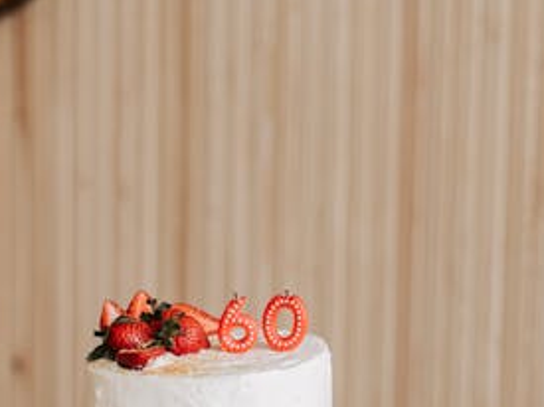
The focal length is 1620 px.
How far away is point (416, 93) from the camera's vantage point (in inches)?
118

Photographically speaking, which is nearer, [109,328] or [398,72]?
[109,328]

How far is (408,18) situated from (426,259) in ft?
1.46

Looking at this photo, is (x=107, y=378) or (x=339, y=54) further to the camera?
(x=339, y=54)

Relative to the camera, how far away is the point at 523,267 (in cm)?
301

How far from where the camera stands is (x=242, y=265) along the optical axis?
304 cm

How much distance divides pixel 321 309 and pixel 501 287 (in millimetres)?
337

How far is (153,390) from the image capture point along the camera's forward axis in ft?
4.88

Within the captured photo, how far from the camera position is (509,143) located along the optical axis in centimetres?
298

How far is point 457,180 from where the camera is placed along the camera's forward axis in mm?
3001

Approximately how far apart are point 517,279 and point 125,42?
2.78ft

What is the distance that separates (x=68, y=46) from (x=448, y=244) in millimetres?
795

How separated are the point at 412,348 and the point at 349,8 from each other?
0.64 m

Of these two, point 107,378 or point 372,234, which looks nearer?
point 107,378

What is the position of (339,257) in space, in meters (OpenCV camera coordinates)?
(0.13, 0.10, 3.03)

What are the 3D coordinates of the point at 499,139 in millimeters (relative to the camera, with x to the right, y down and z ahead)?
(417, -117, 2984)

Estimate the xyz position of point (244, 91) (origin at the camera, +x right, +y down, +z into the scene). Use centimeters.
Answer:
(-5, -21, 300)

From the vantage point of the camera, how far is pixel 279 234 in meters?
3.03

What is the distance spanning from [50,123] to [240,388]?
1627 millimetres

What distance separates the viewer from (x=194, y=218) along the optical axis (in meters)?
3.04

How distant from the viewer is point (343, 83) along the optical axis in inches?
118
